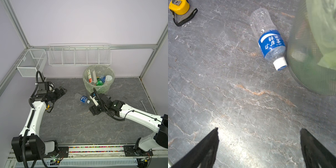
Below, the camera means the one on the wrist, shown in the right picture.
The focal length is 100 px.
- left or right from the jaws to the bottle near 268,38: right
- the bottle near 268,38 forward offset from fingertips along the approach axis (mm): 189
